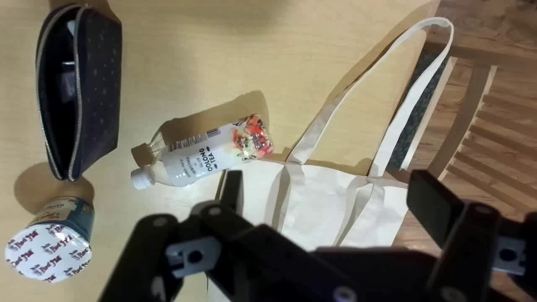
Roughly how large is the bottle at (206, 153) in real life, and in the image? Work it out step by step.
Actual span ~ 20.6 cm
Endpoints: (132, 182), (267, 131)
Apparent span = sqrt((267 - 132)**2 + (182 - 131)**2) = 144 px
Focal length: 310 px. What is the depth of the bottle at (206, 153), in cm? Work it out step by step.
Depth = focal length * actual span / apparent span = 310 * 20.6 / 144 = 44.3 cm
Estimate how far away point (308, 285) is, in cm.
7.2
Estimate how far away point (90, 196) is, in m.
0.48
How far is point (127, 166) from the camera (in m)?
0.47
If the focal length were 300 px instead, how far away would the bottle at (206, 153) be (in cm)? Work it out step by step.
Depth = focal length * actual span / apparent span = 300 * 20.6 / 144 = 42.9 cm
